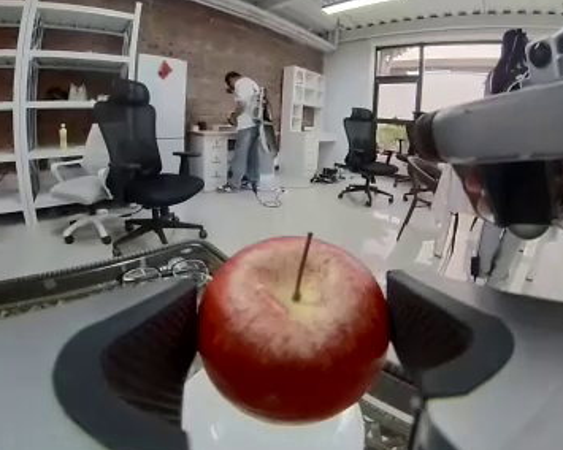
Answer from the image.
Checking the point at 306,92 against the point at 337,143, the farther from the camera turns out to be the point at 337,143.
Checking the point at 135,118 against the point at 180,78, the farther from the camera turns out to be the point at 180,78.
The z-distance from the camera to the point at 73,243 is 1.4 m.
In this image, the depth of the point at 70,70 is roughly 1.5 m.
From where the picture was taken, the point at 148,186 is about 1.3 m away.
